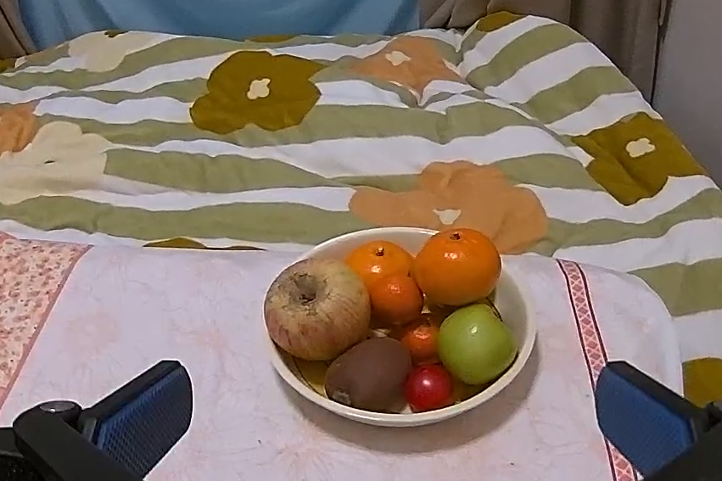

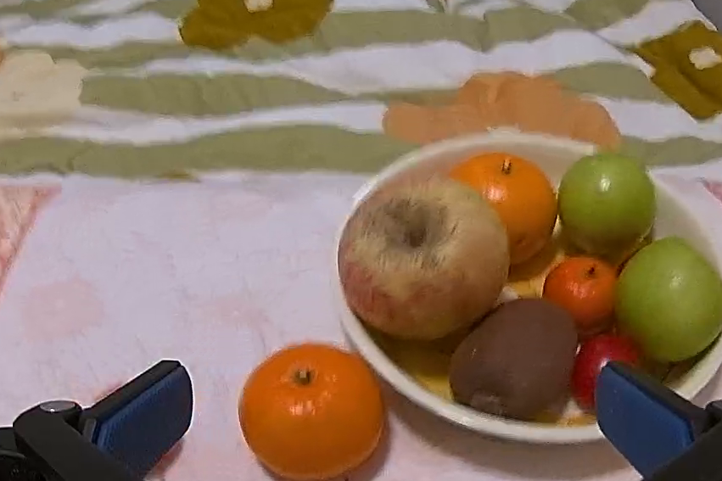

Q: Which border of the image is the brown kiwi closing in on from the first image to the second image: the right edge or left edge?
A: right edge
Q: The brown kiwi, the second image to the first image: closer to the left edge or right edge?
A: left edge
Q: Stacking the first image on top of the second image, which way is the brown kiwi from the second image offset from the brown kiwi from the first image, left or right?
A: right
